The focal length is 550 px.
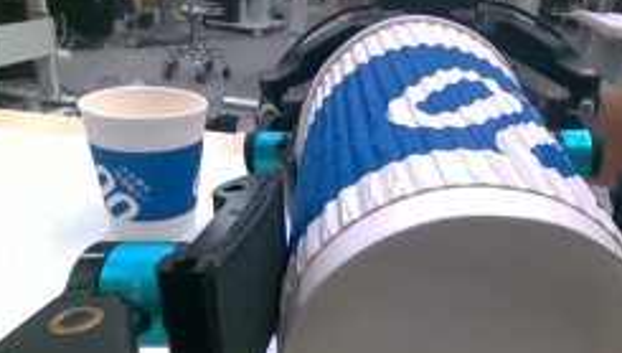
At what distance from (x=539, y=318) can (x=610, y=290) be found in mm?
10

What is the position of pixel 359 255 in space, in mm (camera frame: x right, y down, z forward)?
(6, 10, 69)

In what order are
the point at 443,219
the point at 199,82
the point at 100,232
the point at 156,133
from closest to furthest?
the point at 443,219 < the point at 156,133 < the point at 100,232 < the point at 199,82

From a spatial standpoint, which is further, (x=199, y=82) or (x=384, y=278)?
(x=199, y=82)

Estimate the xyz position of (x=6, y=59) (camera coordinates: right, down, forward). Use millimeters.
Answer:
(-1204, -464, 2453)

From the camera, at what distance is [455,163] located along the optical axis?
7.7cm

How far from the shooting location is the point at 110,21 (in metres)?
3.995

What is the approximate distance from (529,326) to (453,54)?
0.076 metres

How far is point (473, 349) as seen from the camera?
7.2 cm

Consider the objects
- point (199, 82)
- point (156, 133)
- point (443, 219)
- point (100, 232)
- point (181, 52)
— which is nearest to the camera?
point (443, 219)

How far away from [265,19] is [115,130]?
4.700 meters

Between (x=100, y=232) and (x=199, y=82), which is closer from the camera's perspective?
(x=100, y=232)

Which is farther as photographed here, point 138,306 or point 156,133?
point 156,133

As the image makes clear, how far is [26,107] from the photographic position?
2603 mm

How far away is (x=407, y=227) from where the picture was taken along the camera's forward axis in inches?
2.66

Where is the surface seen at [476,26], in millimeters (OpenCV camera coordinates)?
(65, -59, 211)

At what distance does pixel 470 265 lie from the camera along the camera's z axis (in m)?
0.068

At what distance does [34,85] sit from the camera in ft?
9.418

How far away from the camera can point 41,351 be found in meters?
0.065

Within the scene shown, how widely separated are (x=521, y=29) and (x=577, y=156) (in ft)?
0.239

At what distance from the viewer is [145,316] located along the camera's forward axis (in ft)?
0.265

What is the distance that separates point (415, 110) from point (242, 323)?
0.150 feet

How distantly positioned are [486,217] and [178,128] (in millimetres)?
324
